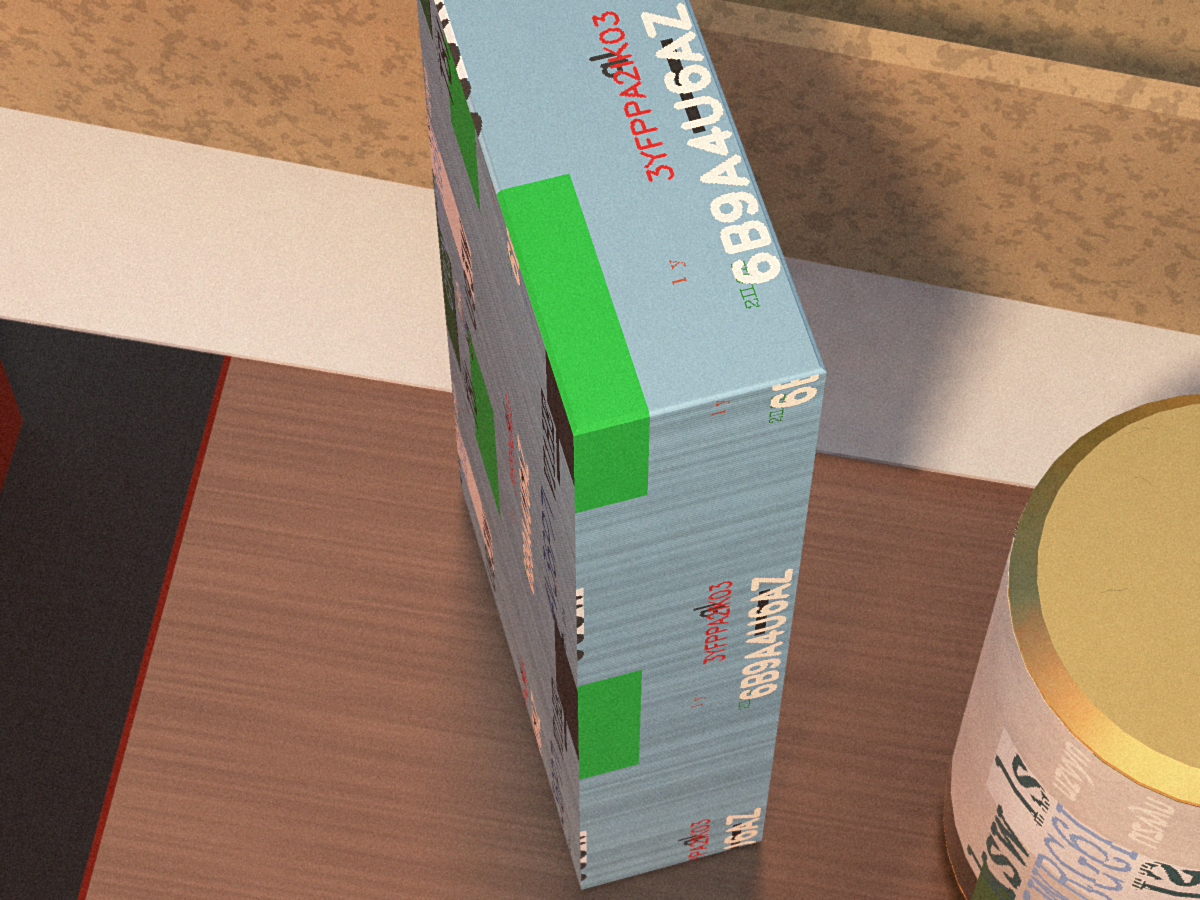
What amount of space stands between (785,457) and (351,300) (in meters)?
0.215

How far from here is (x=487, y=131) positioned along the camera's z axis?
0.421 meters

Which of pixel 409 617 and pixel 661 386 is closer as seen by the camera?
pixel 661 386

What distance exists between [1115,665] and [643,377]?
0.346 feet

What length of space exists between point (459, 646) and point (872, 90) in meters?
0.135

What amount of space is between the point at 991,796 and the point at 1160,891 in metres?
0.036

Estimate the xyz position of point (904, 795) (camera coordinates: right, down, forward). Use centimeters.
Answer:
(5.9, 6.7, 56.9)

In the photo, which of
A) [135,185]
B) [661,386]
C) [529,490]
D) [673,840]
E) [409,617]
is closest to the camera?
[661,386]

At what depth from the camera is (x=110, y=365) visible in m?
1.518

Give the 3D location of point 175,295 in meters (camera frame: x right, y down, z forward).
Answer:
(-0.089, -0.032, 0.620)

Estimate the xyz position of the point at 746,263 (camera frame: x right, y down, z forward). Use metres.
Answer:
(0.020, -0.026, 0.410)

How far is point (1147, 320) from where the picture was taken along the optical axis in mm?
615

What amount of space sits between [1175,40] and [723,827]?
0.213 metres

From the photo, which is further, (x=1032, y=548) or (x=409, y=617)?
(x=409, y=617)

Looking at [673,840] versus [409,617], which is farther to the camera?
[409,617]

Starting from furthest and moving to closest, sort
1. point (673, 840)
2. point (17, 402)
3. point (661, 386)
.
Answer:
point (17, 402), point (673, 840), point (661, 386)

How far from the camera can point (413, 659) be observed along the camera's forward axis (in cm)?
58.2

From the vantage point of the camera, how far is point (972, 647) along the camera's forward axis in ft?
1.915

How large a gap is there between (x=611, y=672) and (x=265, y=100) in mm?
194

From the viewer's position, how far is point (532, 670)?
0.545 meters

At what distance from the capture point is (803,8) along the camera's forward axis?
65.1 cm

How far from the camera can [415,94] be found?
602 millimetres

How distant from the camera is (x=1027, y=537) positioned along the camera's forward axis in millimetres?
475
